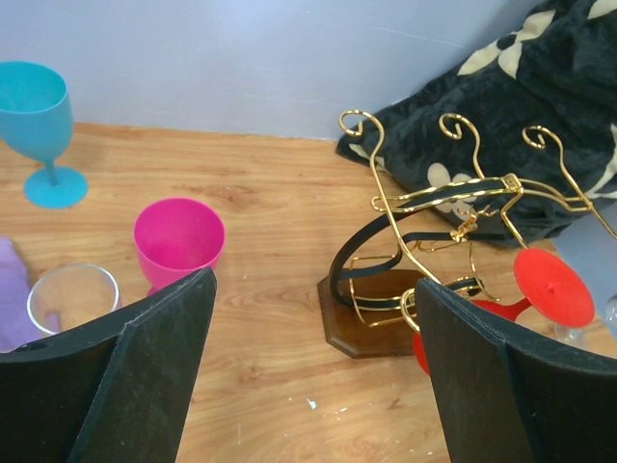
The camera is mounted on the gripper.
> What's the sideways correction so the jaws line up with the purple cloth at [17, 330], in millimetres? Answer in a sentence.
The side offset from the fingertips to the purple cloth at [17, 330] works out to 313 millimetres to the left.
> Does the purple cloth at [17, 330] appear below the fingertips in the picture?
Yes.
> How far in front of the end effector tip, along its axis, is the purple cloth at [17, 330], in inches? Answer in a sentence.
The remaining forward travel before the fingers are even with the purple cloth at [17, 330] is 3.4 inches.
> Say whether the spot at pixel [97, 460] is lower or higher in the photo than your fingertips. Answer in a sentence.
In the photo, the spot at pixel [97, 460] appears lower than the fingertips.
